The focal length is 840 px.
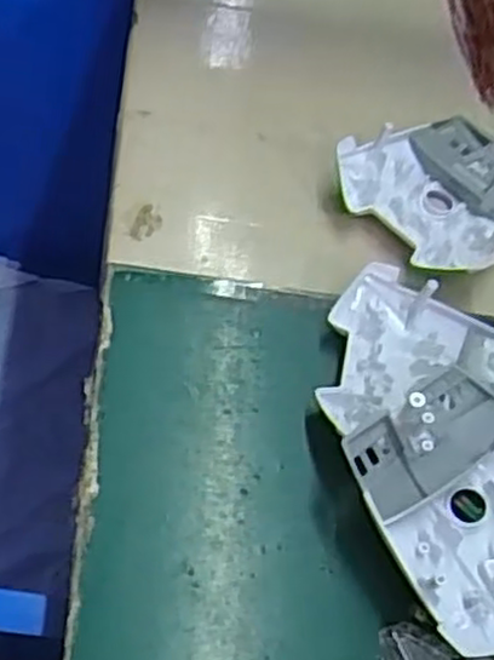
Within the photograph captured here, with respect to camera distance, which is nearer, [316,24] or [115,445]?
[115,445]

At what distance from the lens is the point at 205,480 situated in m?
0.378

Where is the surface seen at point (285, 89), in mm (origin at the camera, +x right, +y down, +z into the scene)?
(21, -139, 537)

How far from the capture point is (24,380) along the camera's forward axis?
0.808m

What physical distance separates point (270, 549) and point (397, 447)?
0.234 feet

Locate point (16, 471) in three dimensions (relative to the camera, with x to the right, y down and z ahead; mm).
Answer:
(-215, 132, 761)

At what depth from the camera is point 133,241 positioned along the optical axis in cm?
44.7

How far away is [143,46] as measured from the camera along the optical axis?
1.735ft

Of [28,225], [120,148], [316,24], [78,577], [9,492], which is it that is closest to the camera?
[78,577]

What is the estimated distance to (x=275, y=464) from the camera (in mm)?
393

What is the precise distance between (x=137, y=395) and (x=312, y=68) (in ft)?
0.858

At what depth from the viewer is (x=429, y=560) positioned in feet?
1.170

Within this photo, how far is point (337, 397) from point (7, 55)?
449 mm

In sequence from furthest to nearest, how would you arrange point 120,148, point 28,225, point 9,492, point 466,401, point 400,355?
point 28,225 > point 9,492 > point 120,148 > point 400,355 > point 466,401

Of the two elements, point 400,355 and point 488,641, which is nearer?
point 488,641

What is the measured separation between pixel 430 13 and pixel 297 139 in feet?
0.453

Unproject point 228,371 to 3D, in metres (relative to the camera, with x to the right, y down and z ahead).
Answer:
(-0.009, 0.021, 0.416)

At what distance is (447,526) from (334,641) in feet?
0.228

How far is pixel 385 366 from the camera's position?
0.427 metres

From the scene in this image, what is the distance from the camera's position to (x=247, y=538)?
368mm

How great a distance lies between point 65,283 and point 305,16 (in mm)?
391

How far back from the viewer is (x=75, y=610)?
0.333 metres

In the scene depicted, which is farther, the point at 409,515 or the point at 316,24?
the point at 316,24
